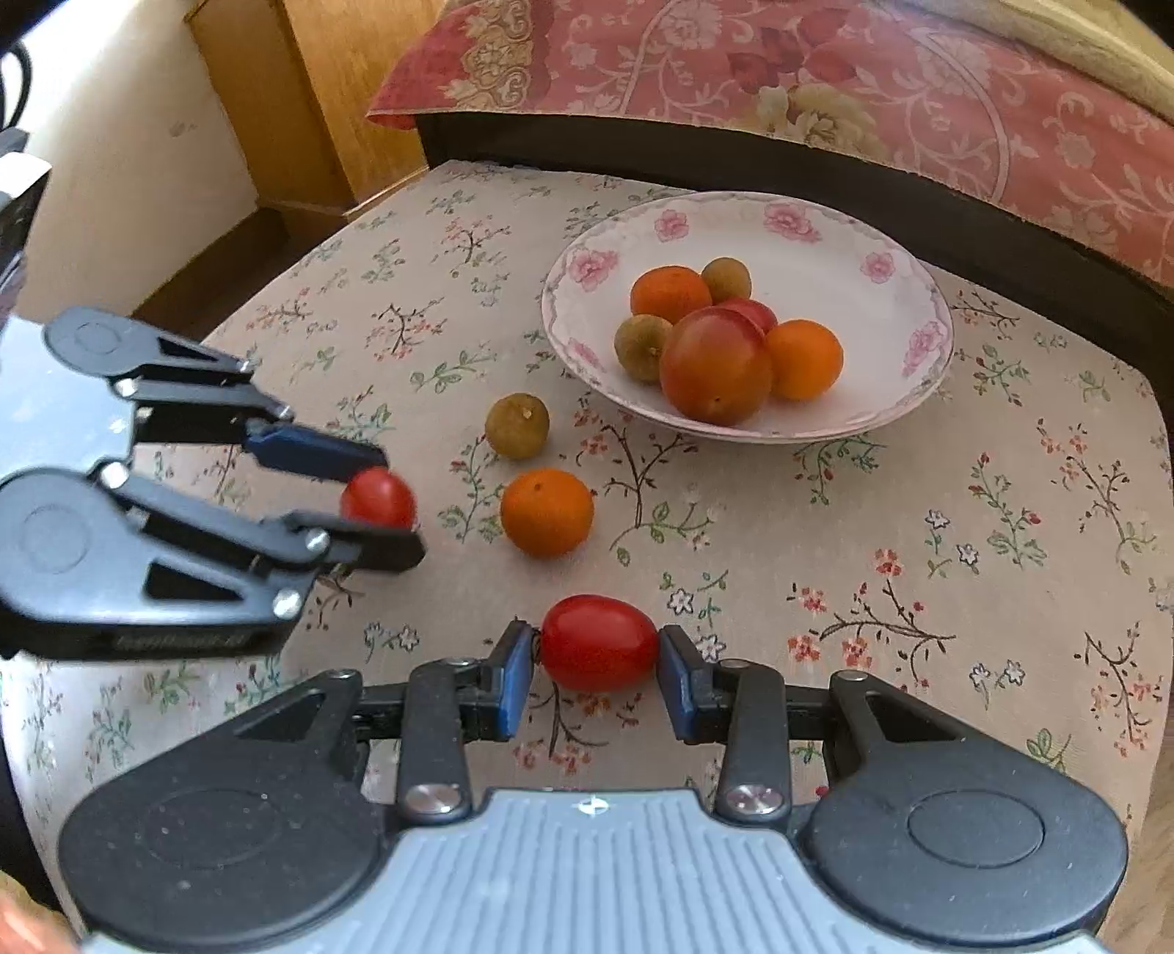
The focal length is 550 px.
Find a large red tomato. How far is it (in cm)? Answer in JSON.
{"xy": [601, 643], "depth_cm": 13.5}
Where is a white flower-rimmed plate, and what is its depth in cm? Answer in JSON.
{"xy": [821, 266], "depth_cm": 24.7}
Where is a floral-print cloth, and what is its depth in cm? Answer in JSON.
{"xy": [976, 551], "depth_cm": 16.6}
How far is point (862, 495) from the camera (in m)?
0.188
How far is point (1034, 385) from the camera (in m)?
0.198
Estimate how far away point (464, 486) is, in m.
0.218
